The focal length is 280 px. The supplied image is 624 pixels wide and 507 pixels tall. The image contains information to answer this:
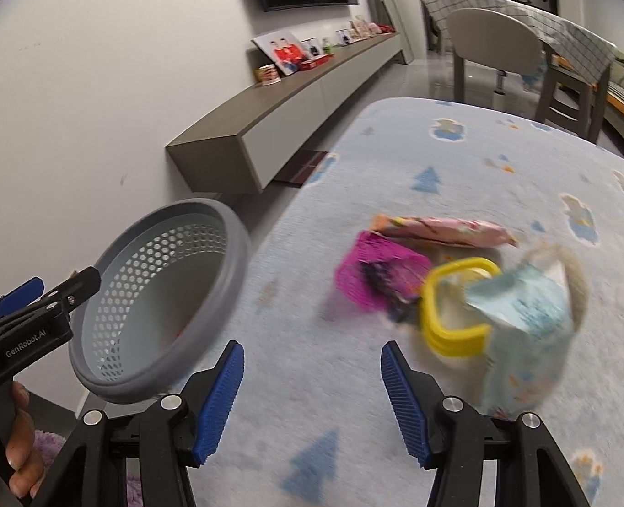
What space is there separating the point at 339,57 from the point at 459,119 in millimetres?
1127

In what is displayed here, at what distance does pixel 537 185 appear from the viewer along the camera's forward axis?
0.262m

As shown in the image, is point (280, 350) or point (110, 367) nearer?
point (280, 350)

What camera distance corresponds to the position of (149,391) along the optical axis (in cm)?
18.5

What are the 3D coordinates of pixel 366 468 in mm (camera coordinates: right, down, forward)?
(34, 131, 134)

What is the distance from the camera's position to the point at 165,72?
69.5cm

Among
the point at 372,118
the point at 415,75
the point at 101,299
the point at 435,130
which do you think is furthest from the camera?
the point at 415,75

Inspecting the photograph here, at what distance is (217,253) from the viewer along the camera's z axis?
1.288 ft

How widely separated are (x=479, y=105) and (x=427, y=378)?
2101mm

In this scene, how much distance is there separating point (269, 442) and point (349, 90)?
1467 millimetres

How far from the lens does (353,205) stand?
292mm

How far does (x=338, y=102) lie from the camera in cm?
116.6

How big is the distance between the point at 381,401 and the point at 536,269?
0.127 metres

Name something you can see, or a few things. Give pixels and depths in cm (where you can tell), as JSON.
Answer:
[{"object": "pink net", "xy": [379, 270]}, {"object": "patterned tablecloth", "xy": [494, 153], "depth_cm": 31.5}]

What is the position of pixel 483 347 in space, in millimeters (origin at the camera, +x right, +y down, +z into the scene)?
(111, 57, 149)

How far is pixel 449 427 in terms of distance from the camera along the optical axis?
0.201 feet

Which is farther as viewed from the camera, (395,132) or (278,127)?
(278,127)

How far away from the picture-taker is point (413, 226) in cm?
21.4
